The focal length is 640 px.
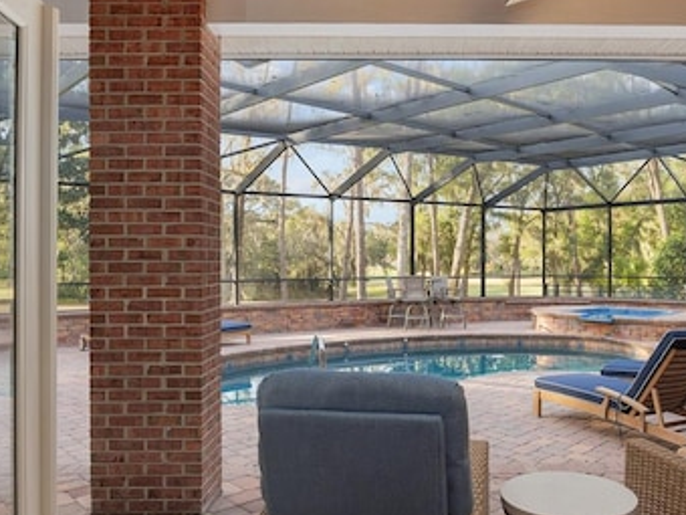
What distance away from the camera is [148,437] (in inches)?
141

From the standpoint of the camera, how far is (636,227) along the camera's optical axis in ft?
43.8

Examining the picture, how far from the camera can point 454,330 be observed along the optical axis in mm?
11630

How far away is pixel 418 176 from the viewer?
43.8ft

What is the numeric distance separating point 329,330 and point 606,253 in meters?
6.41

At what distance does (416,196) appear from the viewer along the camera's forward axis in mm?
13214

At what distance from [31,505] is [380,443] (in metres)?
1.08

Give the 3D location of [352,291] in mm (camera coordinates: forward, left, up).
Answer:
(12788, -222, -683)

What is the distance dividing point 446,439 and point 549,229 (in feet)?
43.2

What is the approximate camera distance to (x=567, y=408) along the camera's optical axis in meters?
5.72

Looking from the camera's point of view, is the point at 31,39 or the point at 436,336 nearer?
the point at 31,39

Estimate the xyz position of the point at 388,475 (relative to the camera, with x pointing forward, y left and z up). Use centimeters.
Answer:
(181, -13, -62)

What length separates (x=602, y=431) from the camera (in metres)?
4.98

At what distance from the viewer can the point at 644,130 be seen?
942cm

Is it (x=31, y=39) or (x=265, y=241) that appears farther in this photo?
(x=265, y=241)

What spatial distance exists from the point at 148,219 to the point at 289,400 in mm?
2009

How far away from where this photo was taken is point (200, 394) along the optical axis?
3.58 m

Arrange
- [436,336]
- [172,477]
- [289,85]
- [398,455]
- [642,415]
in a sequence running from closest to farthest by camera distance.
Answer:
[398,455] < [172,477] < [642,415] < [289,85] < [436,336]

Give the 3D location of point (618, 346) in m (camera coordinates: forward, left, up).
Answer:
(9.98, -4.46, -1.43)

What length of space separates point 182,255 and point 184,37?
3.87ft

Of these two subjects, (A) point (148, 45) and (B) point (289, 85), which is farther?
(B) point (289, 85)

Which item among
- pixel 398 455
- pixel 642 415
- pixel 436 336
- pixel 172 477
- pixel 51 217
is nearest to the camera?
pixel 398 455

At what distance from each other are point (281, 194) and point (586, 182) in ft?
21.9
